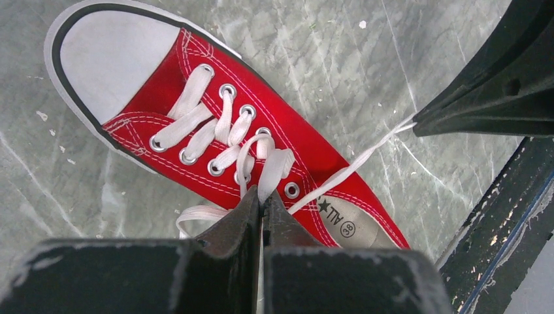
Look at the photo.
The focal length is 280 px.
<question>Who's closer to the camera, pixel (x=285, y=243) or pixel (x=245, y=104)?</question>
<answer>Pixel (x=285, y=243).</answer>
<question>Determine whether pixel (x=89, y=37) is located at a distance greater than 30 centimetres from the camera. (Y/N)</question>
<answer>N</answer>
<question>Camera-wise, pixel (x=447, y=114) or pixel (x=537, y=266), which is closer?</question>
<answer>Pixel (x=447, y=114) is the nearer one.</answer>
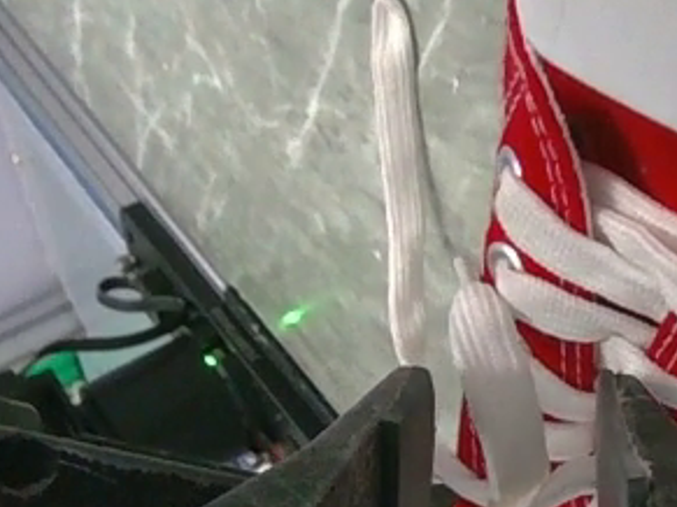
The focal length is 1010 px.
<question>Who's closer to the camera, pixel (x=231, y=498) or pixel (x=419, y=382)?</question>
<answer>Pixel (x=231, y=498).</answer>
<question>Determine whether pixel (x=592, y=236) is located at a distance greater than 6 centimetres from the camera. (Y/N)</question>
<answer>Y</answer>
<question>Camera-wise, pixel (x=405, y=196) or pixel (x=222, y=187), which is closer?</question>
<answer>Pixel (x=405, y=196) is the nearer one.</answer>
